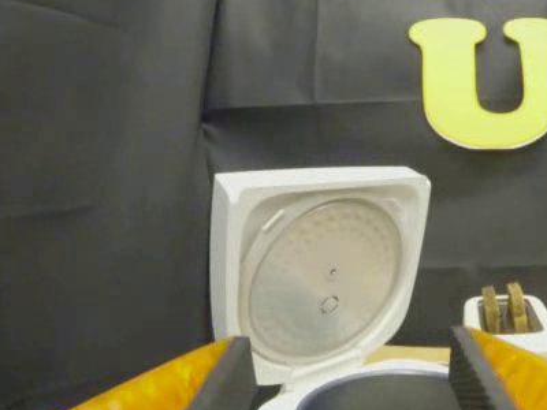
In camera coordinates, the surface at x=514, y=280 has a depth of 81 cm.
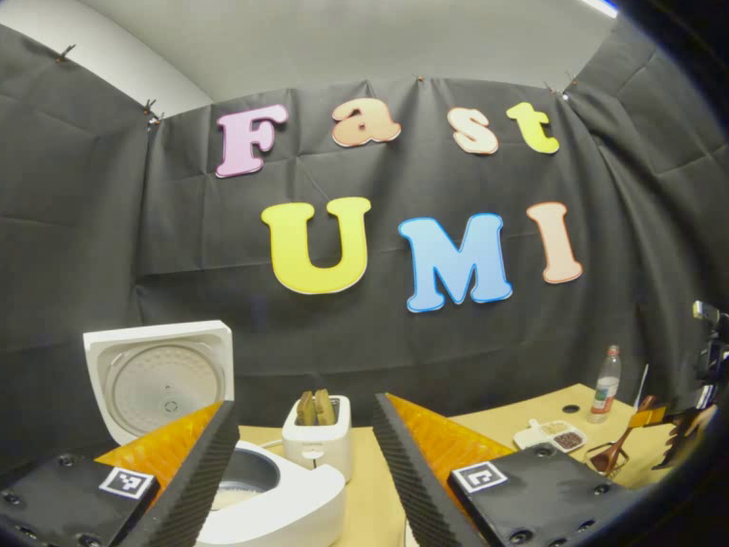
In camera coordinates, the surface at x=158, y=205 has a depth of 96 cm.
